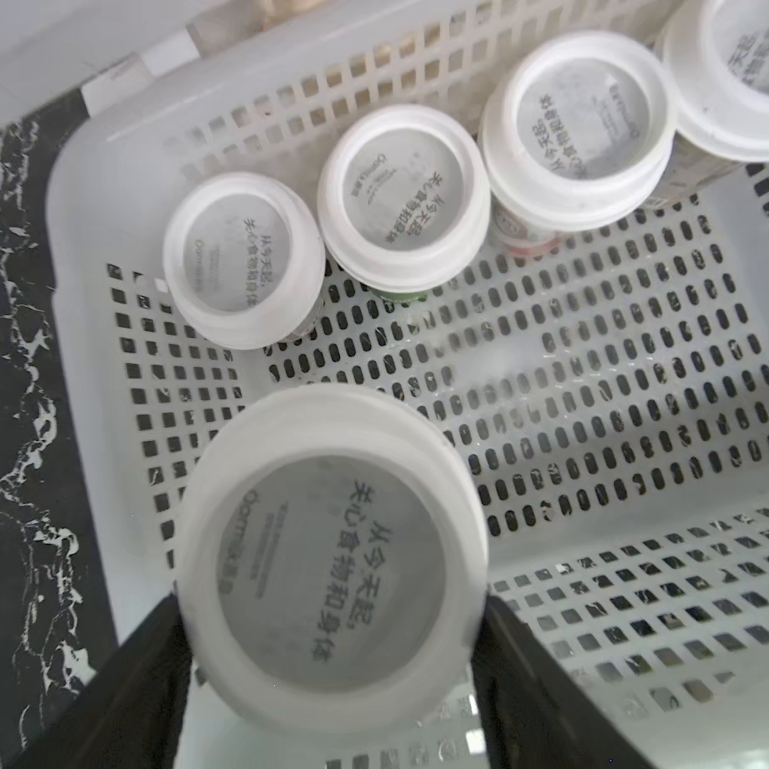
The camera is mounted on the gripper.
Can you confirm the white lattice basket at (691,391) lies to the right of the end effector? Write 1 for yes and 0 for no. 1
Where does the yogurt cup at (242,241) sit laterally compared with the fingertips (millimetres)? Reply in plain English. Close to 40 mm to the left.
How far does the arm still need to advance before the fingertips are even with the yogurt cup at (242,241) (millimetres)? Reply in plain English. I'd say 130 mm.
Would a 300 mm advance of the TCP along its approach vector fall short of the white lattice basket? Write 1 for yes and 0 for no. 0
